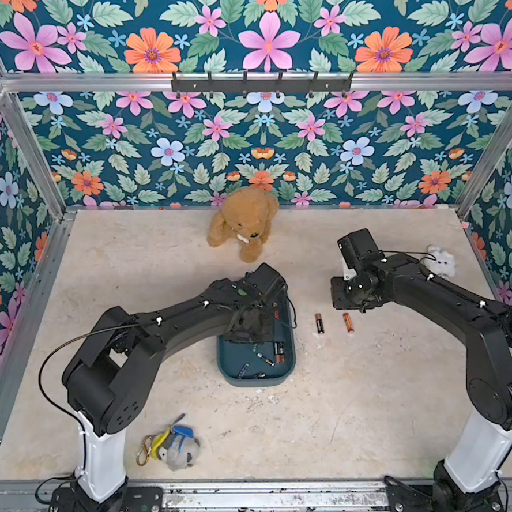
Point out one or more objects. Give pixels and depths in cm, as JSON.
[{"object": "brown teddy bear", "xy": [245, 217], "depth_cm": 97.8}]
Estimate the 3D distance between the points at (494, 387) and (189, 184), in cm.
89.8
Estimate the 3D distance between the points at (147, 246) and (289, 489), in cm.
67.3
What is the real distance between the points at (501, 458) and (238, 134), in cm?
84.9
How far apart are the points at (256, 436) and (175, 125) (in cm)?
74.3
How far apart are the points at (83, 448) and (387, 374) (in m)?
0.637
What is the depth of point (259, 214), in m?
0.981
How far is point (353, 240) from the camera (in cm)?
77.9
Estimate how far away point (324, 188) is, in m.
1.221
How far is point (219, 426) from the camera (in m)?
0.852
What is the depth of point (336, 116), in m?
1.045
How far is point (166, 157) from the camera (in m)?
1.128
